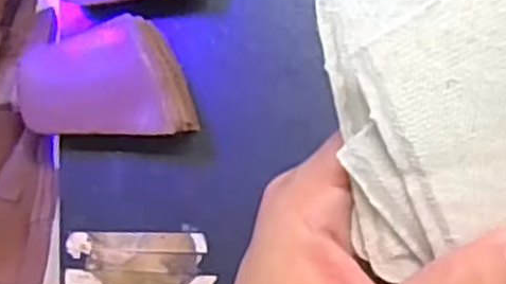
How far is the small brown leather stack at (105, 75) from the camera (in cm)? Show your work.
Opposite edges: (12, 84), (188, 86)
Real span ≈ 9.2 cm
Apparent span = √((188 - 12)² + (86 - 84)²) = 176 px
Focal length ≈ 770 px
Distance = focal length × real span / apparent span = 770 × 9.2 / 176 = 40.2 cm
